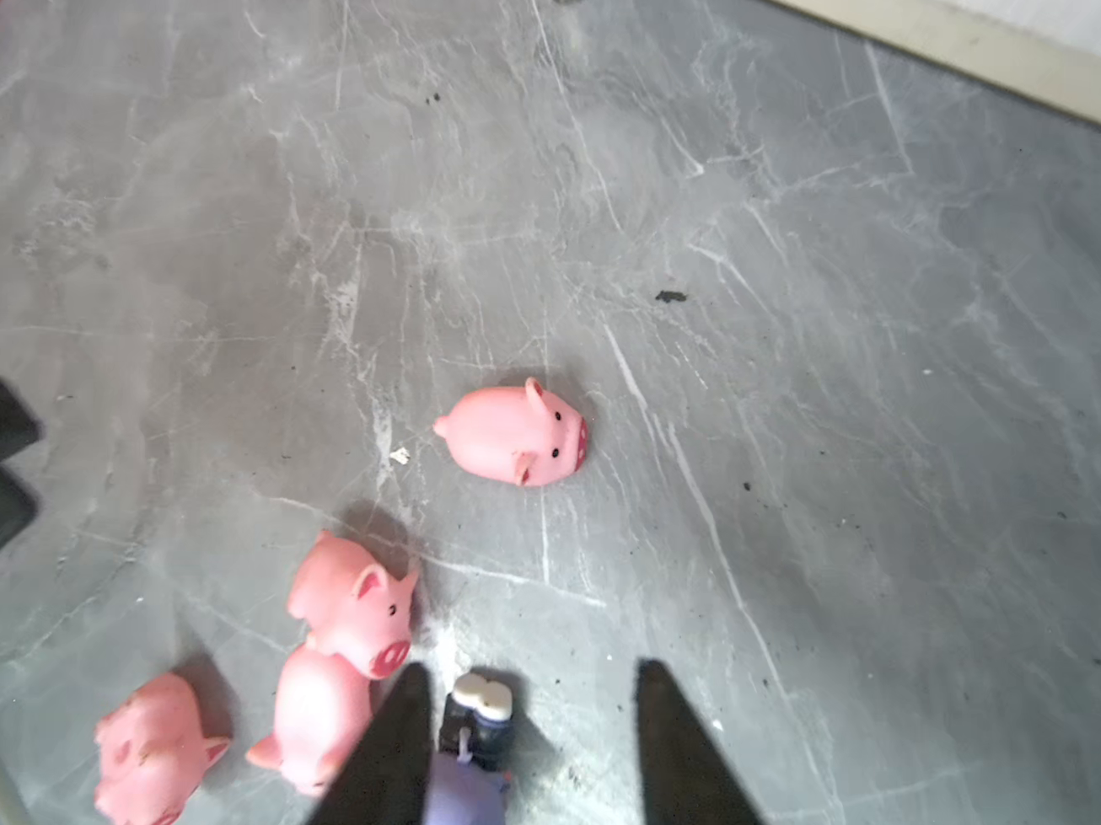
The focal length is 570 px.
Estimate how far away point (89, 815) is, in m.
0.221
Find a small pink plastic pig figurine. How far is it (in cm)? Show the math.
Pixel: (160, 752)
Opposite edges: (115, 710), (185, 802)
Apparent size = √((185 − 115)² + (802 − 710)²) = 116 px
True size ≈ 3.9 cm
Distance from the camera = focal length × true size / apparent size = 570 × 3.9 / 116 = 19.2 cm
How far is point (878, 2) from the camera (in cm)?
14.8
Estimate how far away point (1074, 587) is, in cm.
15.9
